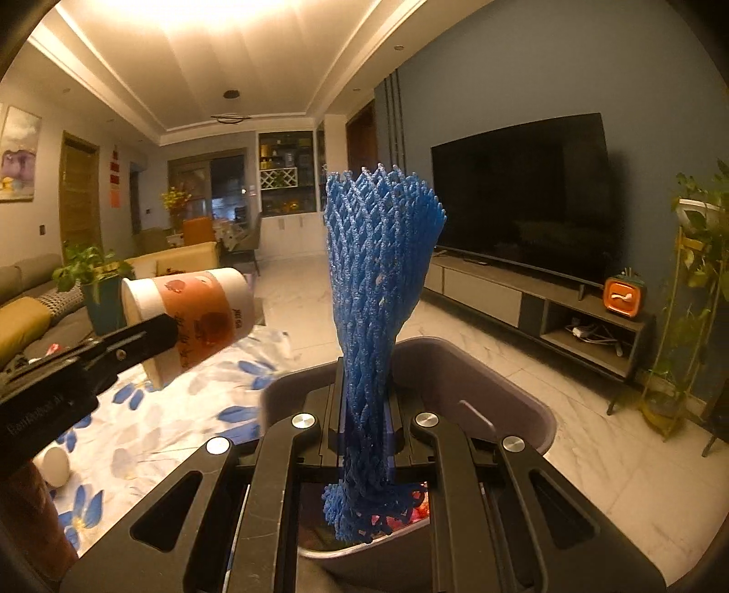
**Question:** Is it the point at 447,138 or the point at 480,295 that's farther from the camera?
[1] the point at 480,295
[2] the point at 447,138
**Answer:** 2

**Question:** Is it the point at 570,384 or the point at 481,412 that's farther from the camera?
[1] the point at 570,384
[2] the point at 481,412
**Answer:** 1

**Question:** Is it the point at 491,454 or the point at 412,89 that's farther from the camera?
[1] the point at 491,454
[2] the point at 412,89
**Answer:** 2

